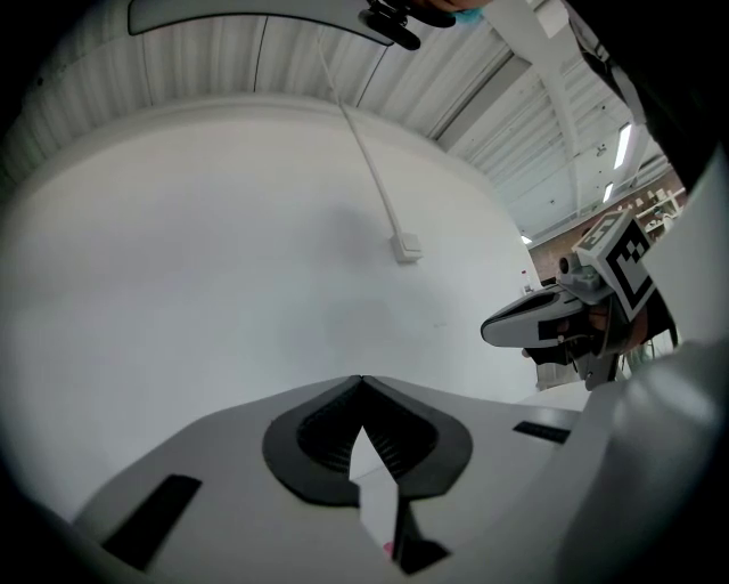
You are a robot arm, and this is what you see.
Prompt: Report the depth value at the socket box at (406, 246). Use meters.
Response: ~0.493 meters

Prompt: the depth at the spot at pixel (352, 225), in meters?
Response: ~0.491 meters

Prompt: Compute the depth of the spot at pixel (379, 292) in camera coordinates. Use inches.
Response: ~18.2 inches

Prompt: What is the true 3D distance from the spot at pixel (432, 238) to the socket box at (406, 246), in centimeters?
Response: ~21.8 centimeters

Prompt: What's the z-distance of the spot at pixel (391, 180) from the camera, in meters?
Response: ~0.650 meters

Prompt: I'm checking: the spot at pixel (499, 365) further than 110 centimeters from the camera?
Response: no

